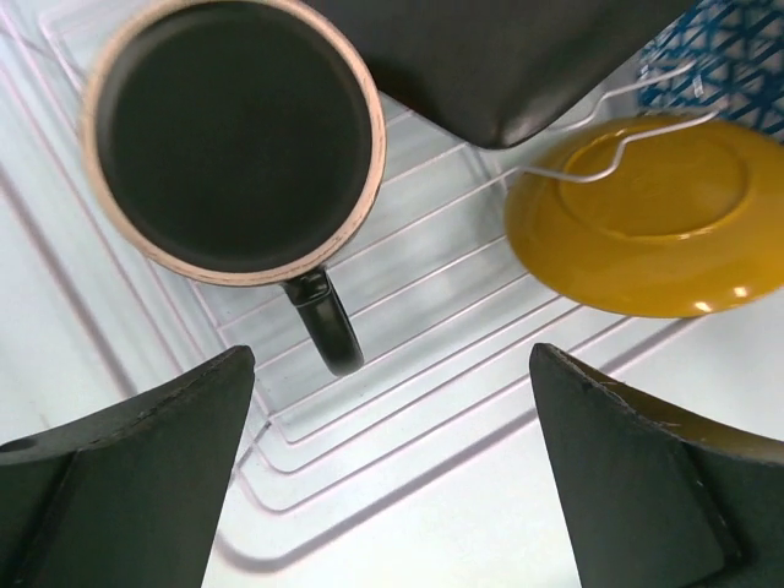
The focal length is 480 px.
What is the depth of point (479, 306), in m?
0.312
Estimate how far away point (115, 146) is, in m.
0.165
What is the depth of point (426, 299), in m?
0.307
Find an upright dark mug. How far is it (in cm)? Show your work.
Location: (233, 135)
Edges: (82, 159), (376, 193)
Apparent size = √((376 − 82)² + (193 − 159)²) = 296 px
Physical size ≈ 10.2 cm
Depth = focal length × physical size ÷ apparent size = 480 × 10.2 ÷ 296 = 16.5 cm
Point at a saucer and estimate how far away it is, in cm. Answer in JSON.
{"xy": [651, 214], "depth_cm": 23.0}
